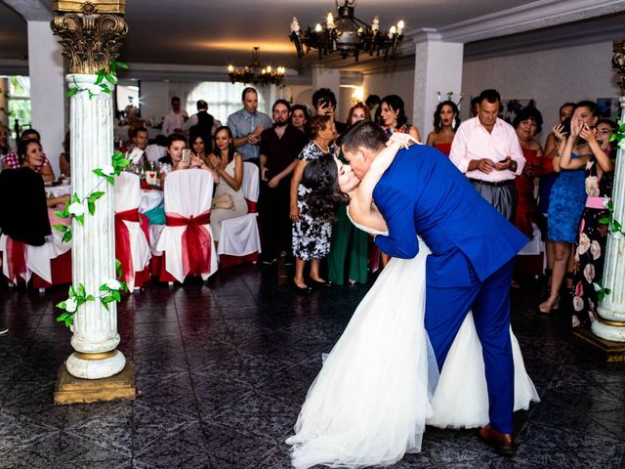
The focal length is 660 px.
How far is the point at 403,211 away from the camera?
2654 mm

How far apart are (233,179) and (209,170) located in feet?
1.59

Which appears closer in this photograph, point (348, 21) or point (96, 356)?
point (96, 356)

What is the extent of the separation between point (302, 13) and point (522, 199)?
3.42 meters

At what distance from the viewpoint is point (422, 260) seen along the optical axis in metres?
2.94

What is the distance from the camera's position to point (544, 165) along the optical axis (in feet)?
19.7

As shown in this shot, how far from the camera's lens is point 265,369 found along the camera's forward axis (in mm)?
4016

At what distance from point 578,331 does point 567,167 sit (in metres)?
1.25

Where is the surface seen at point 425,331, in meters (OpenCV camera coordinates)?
(0.49, 0.42, 2.88)

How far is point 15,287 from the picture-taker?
5.75m

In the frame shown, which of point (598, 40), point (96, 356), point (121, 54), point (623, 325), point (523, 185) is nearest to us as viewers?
point (96, 356)

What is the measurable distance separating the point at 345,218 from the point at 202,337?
78.3 inches

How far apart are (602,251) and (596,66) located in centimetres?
576

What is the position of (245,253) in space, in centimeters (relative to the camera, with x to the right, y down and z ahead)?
(-70, 20, 689)

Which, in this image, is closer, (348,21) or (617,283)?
(617,283)

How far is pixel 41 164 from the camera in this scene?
18.8ft

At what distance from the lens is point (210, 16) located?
27.1ft

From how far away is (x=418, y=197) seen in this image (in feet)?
8.83

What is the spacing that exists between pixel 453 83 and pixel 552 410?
6293 mm

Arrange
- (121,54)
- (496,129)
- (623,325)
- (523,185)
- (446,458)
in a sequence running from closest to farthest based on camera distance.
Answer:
(446,458) < (623,325) < (496,129) < (523,185) < (121,54)

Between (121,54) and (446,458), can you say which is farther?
(121,54)

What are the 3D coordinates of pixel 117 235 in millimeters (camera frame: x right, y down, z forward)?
(-1616, 12, 5492)

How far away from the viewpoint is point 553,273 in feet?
17.5
